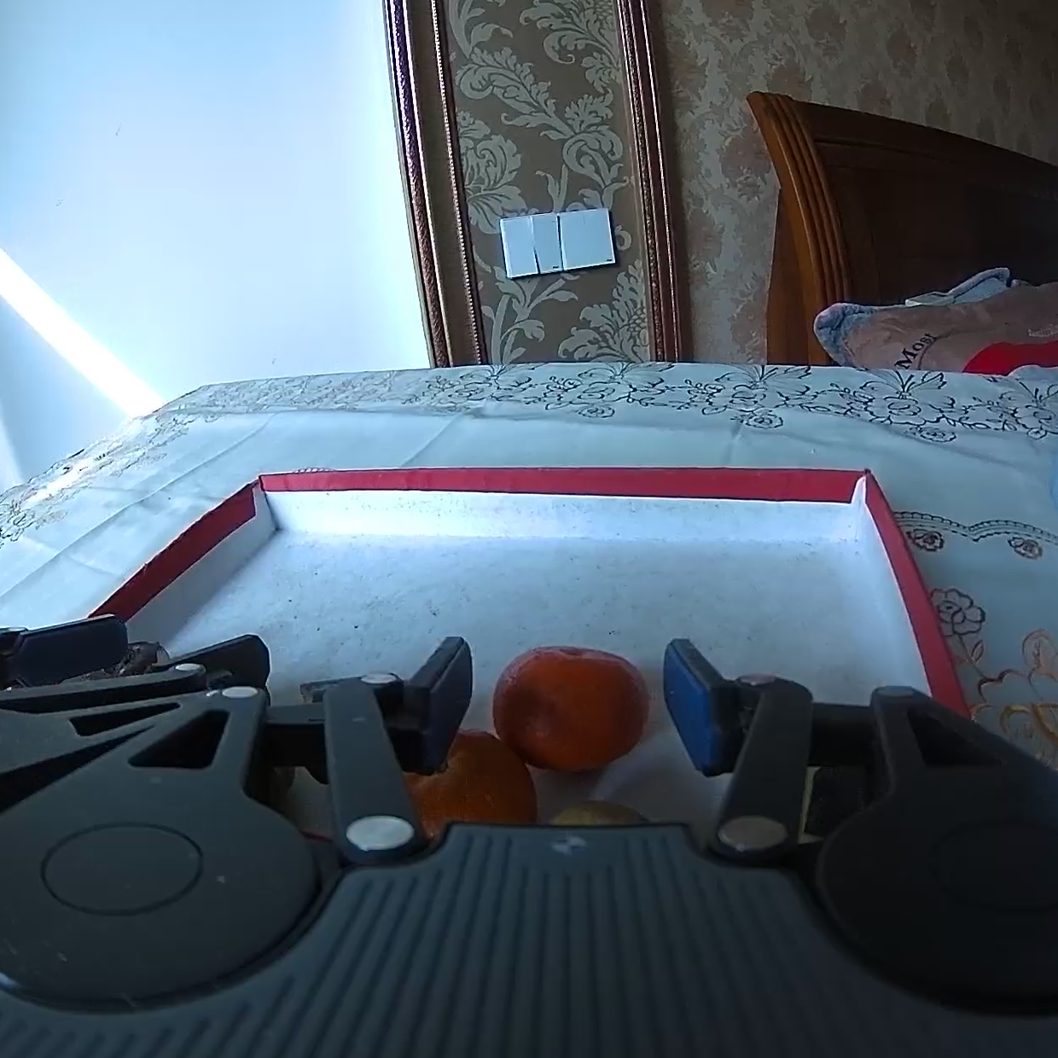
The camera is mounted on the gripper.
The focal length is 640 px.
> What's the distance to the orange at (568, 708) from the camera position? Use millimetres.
Approximately 161 millimetres
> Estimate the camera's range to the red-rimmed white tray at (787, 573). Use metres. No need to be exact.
Approximately 0.25 metres
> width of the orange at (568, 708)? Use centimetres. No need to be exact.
Approximately 4 centimetres
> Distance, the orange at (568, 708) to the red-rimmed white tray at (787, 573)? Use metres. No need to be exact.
Approximately 0.13 metres
